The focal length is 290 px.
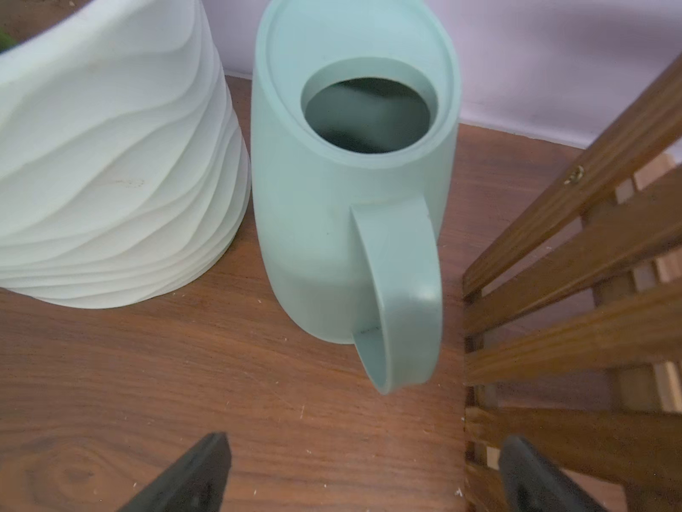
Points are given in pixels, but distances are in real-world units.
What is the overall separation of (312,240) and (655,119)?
14.7 centimetres

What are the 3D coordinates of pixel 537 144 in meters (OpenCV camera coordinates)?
(0.247, -0.129, 0.351)

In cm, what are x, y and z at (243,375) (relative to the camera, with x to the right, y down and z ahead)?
(-7.6, 8.8, 22.6)

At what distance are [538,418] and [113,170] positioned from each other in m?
0.23

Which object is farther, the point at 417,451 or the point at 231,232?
the point at 231,232

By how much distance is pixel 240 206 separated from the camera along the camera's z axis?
24.5cm

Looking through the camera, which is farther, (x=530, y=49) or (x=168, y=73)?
(x=530, y=49)

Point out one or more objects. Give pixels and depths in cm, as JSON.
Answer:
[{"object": "mint-green can", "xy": [337, 221], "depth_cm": 12.5}]

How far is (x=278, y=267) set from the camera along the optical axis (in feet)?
0.58

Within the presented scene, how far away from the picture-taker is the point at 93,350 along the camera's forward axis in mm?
226

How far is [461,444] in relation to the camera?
0.691ft

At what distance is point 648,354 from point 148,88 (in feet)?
0.70

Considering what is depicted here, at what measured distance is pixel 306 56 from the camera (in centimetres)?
11.7

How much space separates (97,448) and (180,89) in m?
0.22

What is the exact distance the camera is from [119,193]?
14.4 cm

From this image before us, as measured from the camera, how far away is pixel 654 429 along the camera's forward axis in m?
0.09

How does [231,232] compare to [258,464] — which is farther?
[231,232]

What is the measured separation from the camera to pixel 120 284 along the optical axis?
19.6 centimetres
